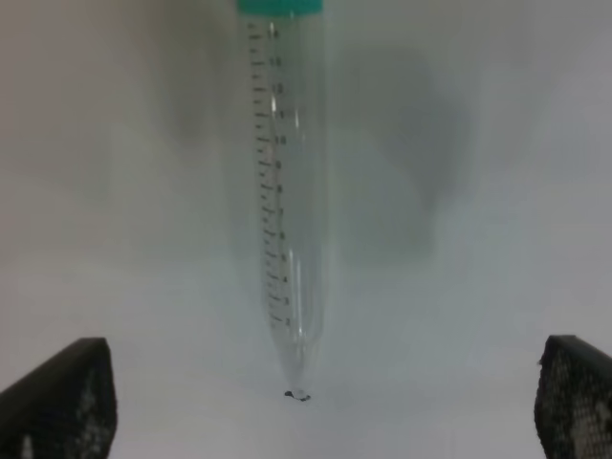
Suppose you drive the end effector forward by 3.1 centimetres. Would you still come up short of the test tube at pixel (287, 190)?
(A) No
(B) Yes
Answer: B
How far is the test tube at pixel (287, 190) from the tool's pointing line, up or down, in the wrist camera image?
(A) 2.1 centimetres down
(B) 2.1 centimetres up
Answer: B
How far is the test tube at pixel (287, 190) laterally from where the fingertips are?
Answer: 0.9 centimetres to the left
